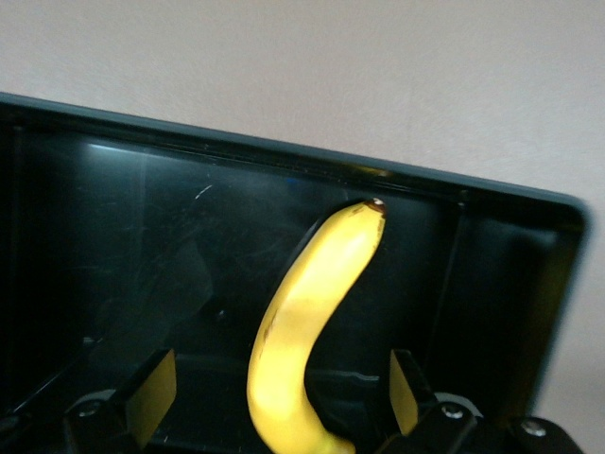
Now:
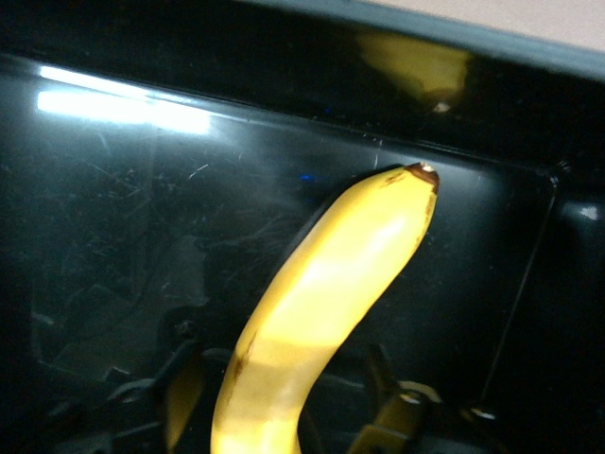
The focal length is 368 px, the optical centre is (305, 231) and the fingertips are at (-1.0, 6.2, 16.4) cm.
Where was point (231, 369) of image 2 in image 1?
[260, 336]
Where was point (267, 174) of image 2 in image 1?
[276, 208]
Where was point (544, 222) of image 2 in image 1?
[457, 231]
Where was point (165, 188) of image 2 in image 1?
[207, 220]
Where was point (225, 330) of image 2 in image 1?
[251, 315]
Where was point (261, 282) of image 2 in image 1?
[273, 281]
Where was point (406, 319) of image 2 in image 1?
[373, 300]
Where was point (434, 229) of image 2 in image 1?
[387, 239]
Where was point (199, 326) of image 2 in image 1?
[233, 313]
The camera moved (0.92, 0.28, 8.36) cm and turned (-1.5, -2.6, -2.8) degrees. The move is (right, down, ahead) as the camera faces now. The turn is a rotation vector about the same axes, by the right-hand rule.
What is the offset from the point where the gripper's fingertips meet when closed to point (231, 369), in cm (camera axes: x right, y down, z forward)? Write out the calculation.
Same point in image 1: (260, 336)
Lens distortion: small
With the camera's turn undone = (260, 336) rotated by (1.5, 2.6, 2.8) degrees = (272, 323)
Shift in y = 323 - 369 = -46 px
Pixels from centre = 323 - 231 = 92 px
Depth = (focal length * move down - pixels from centre * move ahead) / shift = (368 * 0.28 - 92 * 8.36) / (-46) = (103.04 - 769.12) / (-46) = -666.08 / (-46) = 14.5 cm
Right of the camera = (x - centre x) * depth / focal length = (231 - 305) * 14.5 / 368 = -2.9 cm
Down from the camera = (y - centre y) * depth / focal length = (369 - 231) * 14.5 / 368 = 5.4 cm
From the fingertips = (right, down, depth) - fingertips = (-2.9, 5.4, 14.5) - (-1.0, 6.2, 16.4) = (-1.9, -0.8, -1.9) cm
Between the fingers? yes
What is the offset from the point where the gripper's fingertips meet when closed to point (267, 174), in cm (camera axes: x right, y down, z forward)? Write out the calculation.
Same point in image 1: (276, 208)
Lens distortion: small
With the camera's turn undone = (276, 208) rotated by (1.5, 2.6, 2.8) degrees = (294, 197)
Shift in x = 294 - 267 = 27 px
Pixels from centre = 294 - 305 = -11 px
Depth = (focal length * move right - pixels from centre * move ahead) / shift = (368 * 0.92 - (-11) * 8.36) / 27 = (338.56 - (-91.96)) / 27 = 430.52 / 27 = 15.9 cm
Right of the camera = (x - centre x) * depth / focal length = (267 - 305) * 15.9 / 368 = -1.6 cm
Down from the camera = (y - centre y) * depth / focal length = (174 - 231) * 15.9 / 368 = -2.5 cm
From the fingertips = (right, down, depth) - fingertips = (-1.6, -2.5, 15.9) - (-1.0, 6.2, 16.4) = (-0.6, -8.7, -0.5) cm
Between the fingers? no
